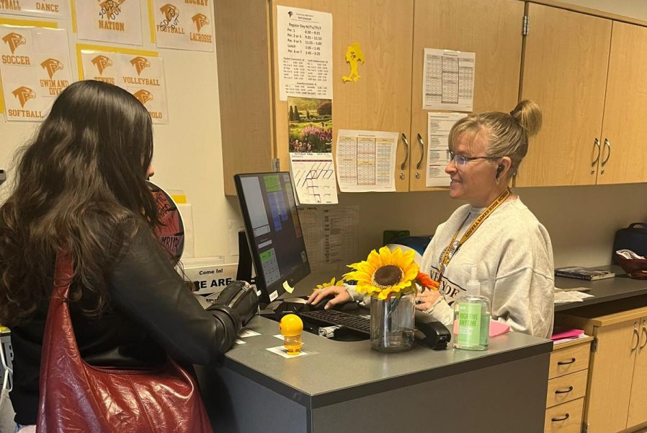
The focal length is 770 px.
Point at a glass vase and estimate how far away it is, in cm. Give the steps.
Pixel: (393, 323)
Edges: (387, 351), (398, 296)
Size in the image = √((398 − 387)² + (351 − 296)²) = 56 px
Real size ≈ 11.7 cm
Distance = focal length × real size / size in the image = 770 × 11.7 / 56 = 160.9 cm
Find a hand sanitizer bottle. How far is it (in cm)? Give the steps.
Pixel: (472, 317)
Edges: (470, 349), (473, 265)
Size in the image = √((473 − 470)² + (349 − 265)²) = 84 px
Real size ≈ 17.9 cm
Distance = focal length × real size / size in the image = 770 × 17.9 / 84 = 164.1 cm
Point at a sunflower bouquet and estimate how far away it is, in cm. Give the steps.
Pixel: (389, 274)
Edges: (344, 274), (437, 283)
Size in the image = √((437 − 344)² + (283 − 274)²) = 93 px
Real size ≈ 19.5 cm
Distance = focal length × real size / size in the image = 770 × 19.5 / 93 = 161.5 cm
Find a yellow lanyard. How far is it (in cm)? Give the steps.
Pixel: (470, 231)
Edges: (437, 281), (506, 188)
Size in the image = √((506 − 437)² + (281 − 188)²) = 116 px
Real size ≈ 31.4 cm
Distance = focal length × real size / size in the image = 770 × 31.4 / 116 = 208.4 cm
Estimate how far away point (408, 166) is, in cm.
257.2
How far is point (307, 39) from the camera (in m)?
2.277
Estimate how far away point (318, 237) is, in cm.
280.9
